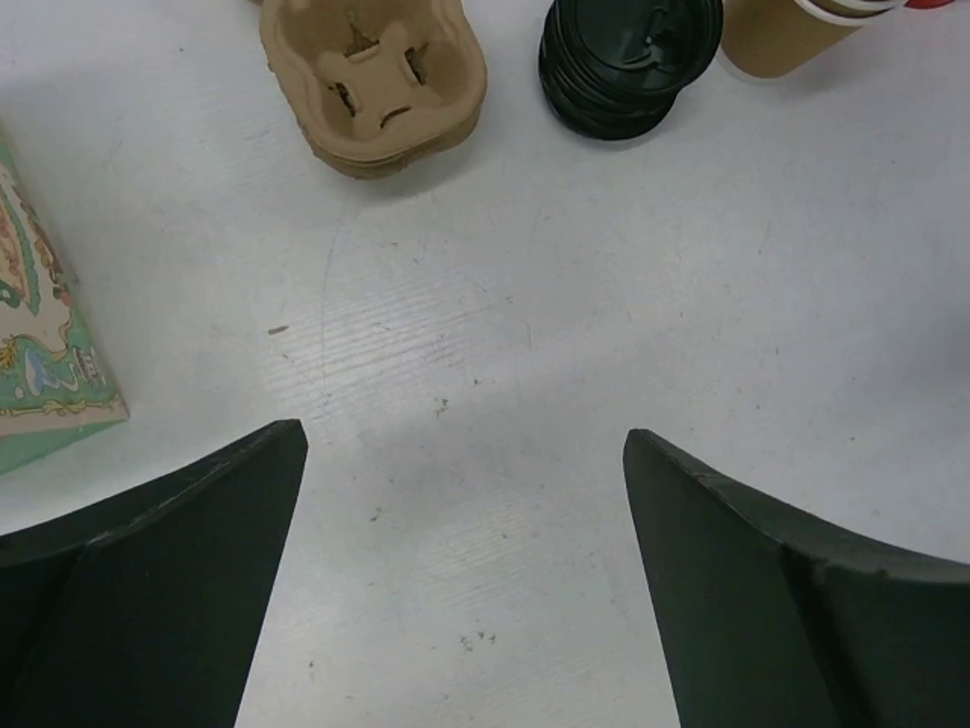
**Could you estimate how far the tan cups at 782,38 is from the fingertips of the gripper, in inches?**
~13.9 inches.

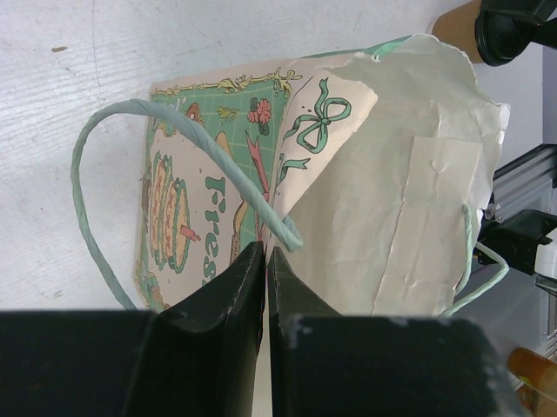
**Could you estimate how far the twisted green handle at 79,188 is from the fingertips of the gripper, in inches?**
~10.2 inches.

